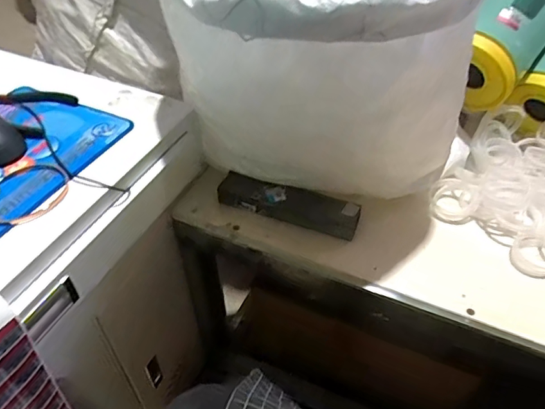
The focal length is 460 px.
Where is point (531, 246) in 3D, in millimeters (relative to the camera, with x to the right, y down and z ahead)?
(356, 58, 625)

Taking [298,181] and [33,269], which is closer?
[33,269]

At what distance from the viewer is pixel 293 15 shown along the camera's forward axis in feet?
1.302

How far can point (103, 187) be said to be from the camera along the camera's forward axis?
1.700ft

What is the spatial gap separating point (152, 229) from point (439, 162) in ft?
1.409

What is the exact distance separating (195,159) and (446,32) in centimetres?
35.4

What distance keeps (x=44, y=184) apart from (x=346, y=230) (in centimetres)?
36.6

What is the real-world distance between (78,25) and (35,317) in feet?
2.154

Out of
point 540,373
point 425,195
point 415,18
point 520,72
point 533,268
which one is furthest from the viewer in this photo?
point 520,72

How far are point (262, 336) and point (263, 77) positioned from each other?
0.603 metres

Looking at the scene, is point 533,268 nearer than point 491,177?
Yes

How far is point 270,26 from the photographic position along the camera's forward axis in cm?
41.3

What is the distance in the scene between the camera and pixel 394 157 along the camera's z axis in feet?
1.886

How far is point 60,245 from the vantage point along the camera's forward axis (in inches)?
18.91

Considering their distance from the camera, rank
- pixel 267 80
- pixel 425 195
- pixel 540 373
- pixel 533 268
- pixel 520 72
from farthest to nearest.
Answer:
1. pixel 520 72
2. pixel 425 195
3. pixel 533 268
4. pixel 540 373
5. pixel 267 80

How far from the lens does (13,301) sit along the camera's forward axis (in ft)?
1.416

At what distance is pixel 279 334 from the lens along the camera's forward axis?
0.904m

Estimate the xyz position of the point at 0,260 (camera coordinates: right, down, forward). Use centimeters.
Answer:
(-25.8, 5.3, 45.0)

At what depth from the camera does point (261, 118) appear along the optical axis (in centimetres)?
52.1

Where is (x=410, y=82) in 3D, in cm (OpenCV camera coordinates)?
(15.2, -13.4, 50.4)

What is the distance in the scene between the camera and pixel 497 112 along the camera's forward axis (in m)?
0.779

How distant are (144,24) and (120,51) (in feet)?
0.238

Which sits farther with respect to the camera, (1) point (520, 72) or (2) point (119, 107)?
(1) point (520, 72)
